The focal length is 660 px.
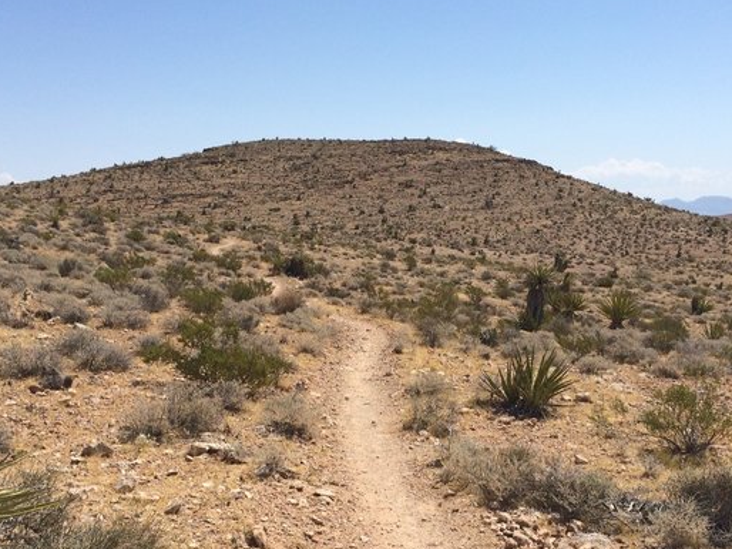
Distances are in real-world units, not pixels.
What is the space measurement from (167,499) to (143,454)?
3.91 ft

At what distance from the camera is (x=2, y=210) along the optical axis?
29972 mm

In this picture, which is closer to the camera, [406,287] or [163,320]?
[163,320]

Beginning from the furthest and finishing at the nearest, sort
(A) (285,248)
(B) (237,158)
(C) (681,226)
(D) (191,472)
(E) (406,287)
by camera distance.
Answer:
1. (B) (237,158)
2. (C) (681,226)
3. (A) (285,248)
4. (E) (406,287)
5. (D) (191,472)

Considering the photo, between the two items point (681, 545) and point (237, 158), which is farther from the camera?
point (237, 158)

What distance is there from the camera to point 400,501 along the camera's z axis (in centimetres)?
709

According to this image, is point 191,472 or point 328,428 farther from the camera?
point 328,428

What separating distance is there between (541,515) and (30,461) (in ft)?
17.1

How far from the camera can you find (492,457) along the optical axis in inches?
303

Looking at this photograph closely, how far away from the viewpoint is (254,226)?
45375 mm

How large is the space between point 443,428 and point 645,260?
1444 inches

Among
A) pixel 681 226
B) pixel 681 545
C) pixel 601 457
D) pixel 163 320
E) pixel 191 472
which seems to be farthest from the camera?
pixel 681 226

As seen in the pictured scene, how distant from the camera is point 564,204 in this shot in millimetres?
59978

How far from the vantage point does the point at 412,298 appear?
2151 centimetres

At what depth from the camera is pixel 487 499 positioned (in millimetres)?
6904

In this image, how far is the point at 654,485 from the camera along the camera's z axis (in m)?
7.48

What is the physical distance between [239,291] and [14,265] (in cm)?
583

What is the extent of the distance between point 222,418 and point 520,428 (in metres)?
4.28

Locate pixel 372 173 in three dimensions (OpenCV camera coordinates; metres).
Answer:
(0.75, -10.21, 67.22)

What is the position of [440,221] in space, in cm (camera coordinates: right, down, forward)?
(619, -429, 5383)

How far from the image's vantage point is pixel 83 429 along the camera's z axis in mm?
7854

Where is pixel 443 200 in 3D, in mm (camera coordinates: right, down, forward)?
(7235, -6794, 60643)

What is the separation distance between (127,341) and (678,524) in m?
9.62
